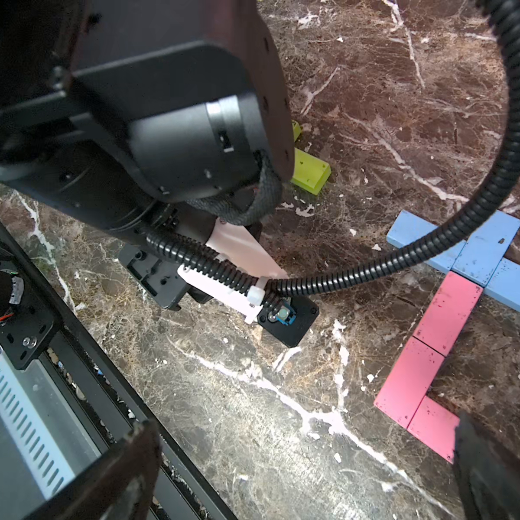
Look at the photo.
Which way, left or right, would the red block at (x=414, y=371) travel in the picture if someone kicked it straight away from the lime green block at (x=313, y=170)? Right
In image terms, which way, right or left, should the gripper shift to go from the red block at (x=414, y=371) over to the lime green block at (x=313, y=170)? Left
